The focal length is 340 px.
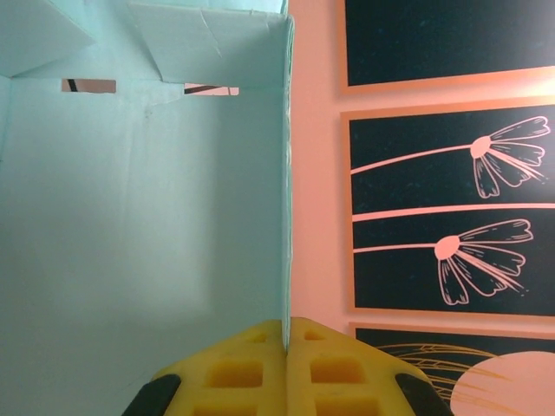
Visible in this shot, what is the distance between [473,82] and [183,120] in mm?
415

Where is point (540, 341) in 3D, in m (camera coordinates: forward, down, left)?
(0.525, 0.200, -0.407)

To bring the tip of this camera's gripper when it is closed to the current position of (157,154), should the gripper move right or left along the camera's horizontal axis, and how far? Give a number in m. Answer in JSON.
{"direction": "left", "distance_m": 0.046}

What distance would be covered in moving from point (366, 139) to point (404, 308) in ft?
0.935

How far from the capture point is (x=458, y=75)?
413 mm

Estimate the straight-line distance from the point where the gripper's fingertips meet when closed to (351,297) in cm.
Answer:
50.0

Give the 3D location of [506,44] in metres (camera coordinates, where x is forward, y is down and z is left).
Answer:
(0.392, -0.193, -0.265)

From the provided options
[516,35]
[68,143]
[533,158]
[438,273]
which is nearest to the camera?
[68,143]

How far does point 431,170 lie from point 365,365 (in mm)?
448

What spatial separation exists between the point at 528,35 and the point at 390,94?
0.156 metres

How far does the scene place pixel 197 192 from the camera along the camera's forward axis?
123mm

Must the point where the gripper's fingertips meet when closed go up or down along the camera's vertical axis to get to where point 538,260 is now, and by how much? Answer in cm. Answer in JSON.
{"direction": "down", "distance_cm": 3.4}

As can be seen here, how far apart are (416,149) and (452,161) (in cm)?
4.9

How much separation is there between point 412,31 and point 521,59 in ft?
0.423

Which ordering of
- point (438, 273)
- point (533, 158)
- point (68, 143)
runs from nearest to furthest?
point (68, 143), point (533, 158), point (438, 273)

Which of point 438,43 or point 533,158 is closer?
point 438,43

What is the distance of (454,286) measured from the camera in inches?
20.48

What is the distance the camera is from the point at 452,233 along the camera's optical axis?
1.608 feet

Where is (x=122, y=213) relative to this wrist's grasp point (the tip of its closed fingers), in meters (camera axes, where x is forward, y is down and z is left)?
(0.028, -0.034, 0.057)

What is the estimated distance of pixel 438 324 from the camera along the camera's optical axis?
552 millimetres

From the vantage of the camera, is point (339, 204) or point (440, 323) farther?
point (440, 323)

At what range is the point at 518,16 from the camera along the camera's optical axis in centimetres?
38.0

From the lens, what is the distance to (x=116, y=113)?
0.125 metres

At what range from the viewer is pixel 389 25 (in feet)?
1.336

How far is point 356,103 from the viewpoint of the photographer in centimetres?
44.8

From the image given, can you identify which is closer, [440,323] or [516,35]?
[516,35]

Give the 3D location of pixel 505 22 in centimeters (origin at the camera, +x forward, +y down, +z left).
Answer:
(38.4, -21.5, -25.8)
